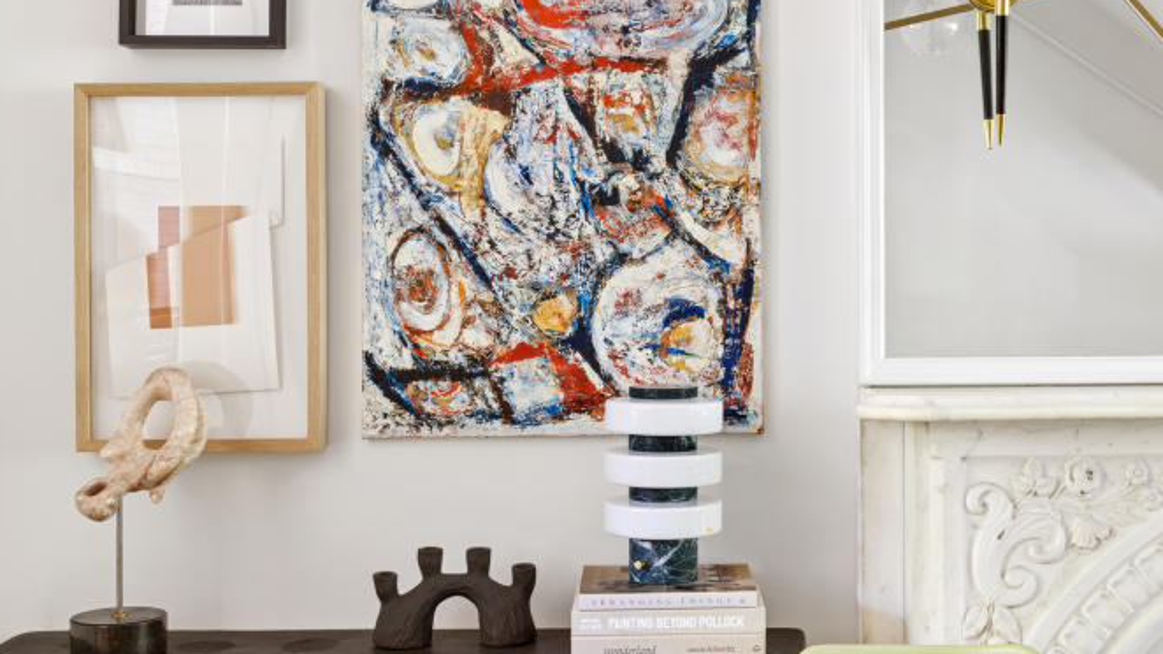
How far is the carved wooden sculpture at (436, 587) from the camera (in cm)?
246.1
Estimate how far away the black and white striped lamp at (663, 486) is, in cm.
244.7
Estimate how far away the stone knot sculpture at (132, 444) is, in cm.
248.4
